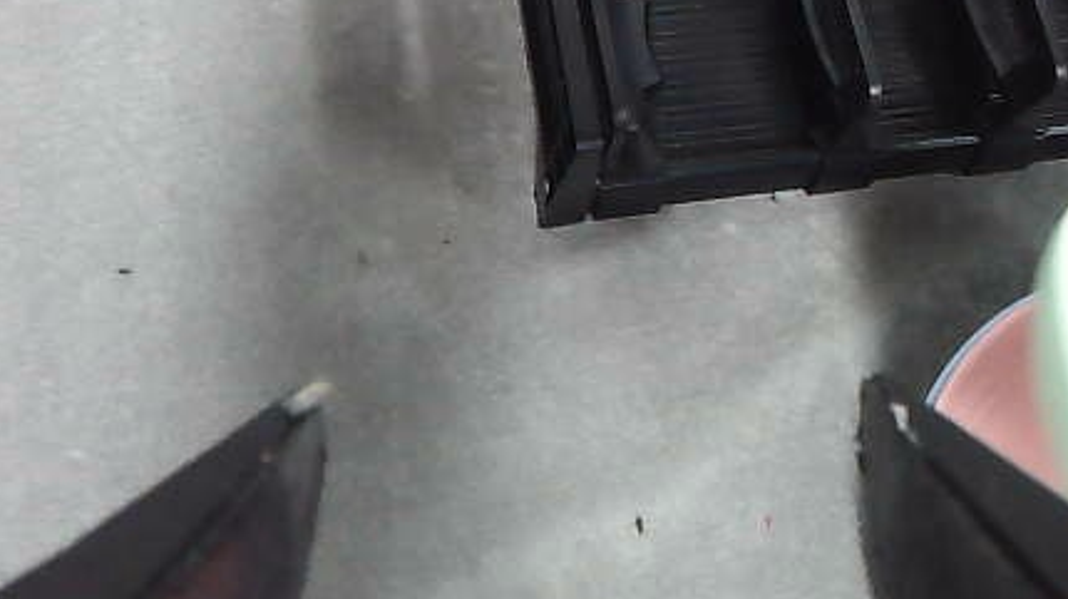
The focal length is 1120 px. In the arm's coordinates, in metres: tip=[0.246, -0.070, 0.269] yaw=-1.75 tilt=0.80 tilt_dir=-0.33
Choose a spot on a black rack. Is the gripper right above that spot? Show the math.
Black rack: at (964, 18)
Spot straight below the gripper: (476, 575)
Gap right in the picture ≈ 0.168 m
Gap up in the picture ≈ 0.188 m
Picture right, in the arm's axes = (cos(yaw), sin(yaw)) = (cos(-1.75), sin(-1.75)) = (-0.178, -0.984)
Picture up, in the arm's axes = (-sin(yaw), cos(yaw)) = (0.984, -0.178)
Move = gap right × picture right + gap up × picture up = 0.168 × (-0.178, -0.984) + 0.188 × (0.984, -0.178) = (0.155, -0.199) m
New position = tip + move = (0.246, -0.070) + (0.155, -0.199) = (0.401, -0.269) m
Distance to move = √(0.155² + (-0.199)²) = 0.252 m
Lined up (within 0.02 m)? 0.252 ≥ 0.02, so no
